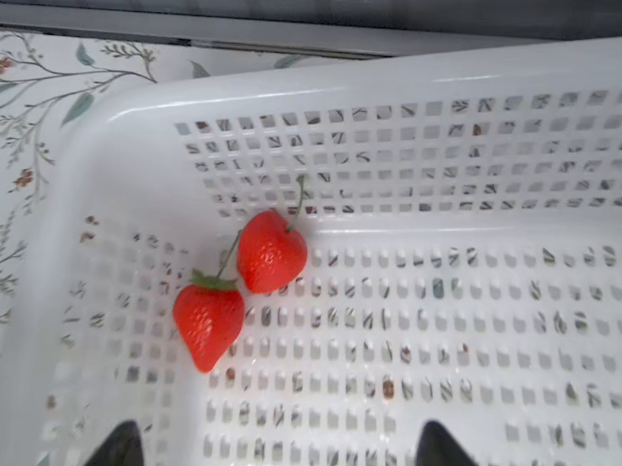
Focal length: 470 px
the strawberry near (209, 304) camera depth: 23.9 cm
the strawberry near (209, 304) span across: 3.7 cm
